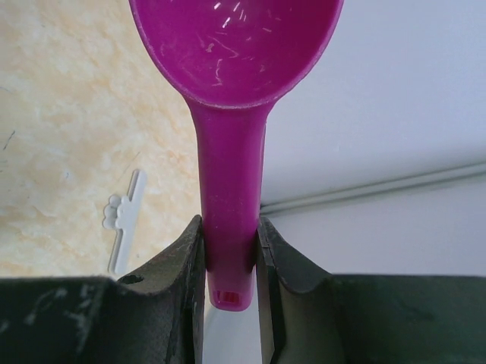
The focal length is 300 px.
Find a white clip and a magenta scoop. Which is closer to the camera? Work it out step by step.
White clip: at (122, 208), depth: about 38.3 cm
Magenta scoop: at (233, 56), depth: about 8.8 cm
Compare the depths: 8.8 < 38.3
Answer: magenta scoop
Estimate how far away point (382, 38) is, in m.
0.499
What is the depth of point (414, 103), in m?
0.540
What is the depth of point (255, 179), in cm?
10.9
